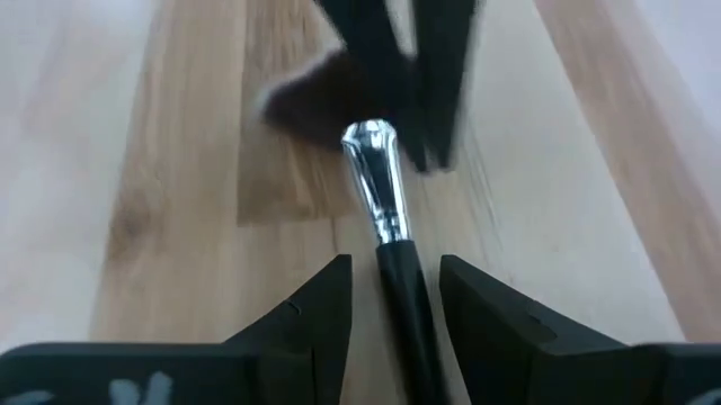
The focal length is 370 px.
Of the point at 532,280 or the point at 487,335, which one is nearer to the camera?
the point at 487,335

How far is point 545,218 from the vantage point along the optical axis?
11.8 centimetres

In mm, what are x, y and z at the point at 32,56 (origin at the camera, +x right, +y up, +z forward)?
(-138, 61, 152)

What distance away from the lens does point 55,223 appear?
0.397 ft

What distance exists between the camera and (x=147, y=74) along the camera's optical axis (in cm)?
14.7

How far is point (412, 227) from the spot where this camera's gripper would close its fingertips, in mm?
15

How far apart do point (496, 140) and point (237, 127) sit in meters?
0.09

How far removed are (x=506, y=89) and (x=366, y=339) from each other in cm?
10.4

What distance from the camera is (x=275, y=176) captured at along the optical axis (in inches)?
4.98

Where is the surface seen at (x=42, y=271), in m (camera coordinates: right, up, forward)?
(-0.101, -0.022, 0.115)

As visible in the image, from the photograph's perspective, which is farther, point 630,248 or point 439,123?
point 630,248

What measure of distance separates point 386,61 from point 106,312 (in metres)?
0.11

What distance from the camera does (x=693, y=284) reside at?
0.355 ft

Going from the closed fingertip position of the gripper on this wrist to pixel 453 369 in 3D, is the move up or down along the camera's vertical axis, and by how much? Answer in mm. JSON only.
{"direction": "down", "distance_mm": 27}

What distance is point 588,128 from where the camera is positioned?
13.2cm

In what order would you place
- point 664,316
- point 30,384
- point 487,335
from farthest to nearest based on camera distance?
point 664,316 > point 487,335 > point 30,384

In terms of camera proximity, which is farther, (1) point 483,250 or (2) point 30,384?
(1) point 483,250

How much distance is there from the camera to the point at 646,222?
0.12 metres

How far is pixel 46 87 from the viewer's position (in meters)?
0.14

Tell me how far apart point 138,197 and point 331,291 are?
0.09 meters

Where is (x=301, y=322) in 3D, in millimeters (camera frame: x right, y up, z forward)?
(-11, -21, 65)

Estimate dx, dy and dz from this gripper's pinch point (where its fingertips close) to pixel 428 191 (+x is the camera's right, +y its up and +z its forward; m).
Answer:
(0.012, 0.022, 0.013)

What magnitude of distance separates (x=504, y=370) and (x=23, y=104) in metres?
0.19

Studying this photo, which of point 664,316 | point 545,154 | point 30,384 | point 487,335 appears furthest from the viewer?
point 545,154

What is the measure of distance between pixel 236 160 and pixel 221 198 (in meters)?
0.01

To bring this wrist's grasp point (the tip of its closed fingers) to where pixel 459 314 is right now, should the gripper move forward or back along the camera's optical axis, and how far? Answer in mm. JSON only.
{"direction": "back", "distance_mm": 20}

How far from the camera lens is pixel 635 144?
0.13m
